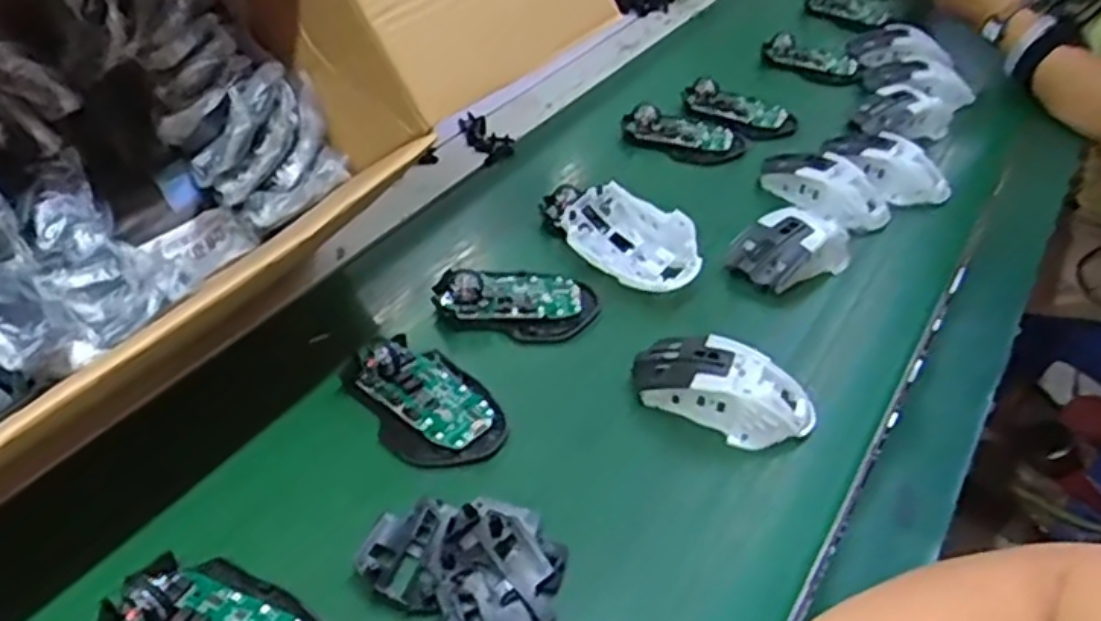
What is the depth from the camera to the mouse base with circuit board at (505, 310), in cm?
62.5
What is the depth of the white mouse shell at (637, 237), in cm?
65.4
